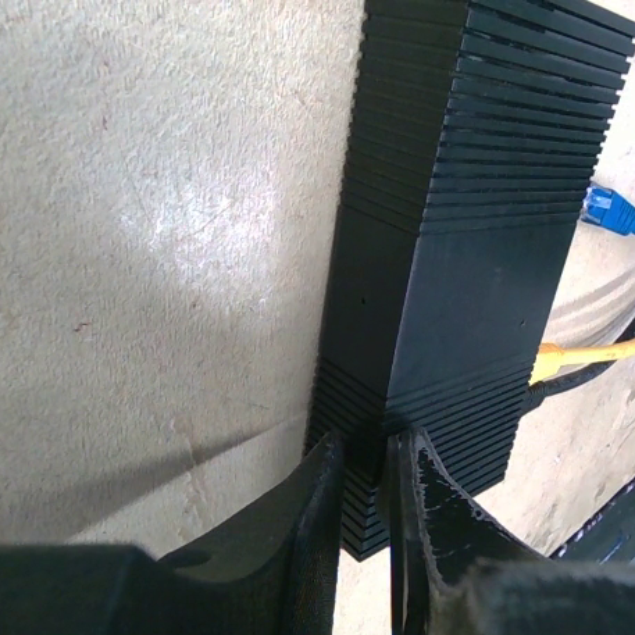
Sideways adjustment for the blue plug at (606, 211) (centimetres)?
right: 8.1

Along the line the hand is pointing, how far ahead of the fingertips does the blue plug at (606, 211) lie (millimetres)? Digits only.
98

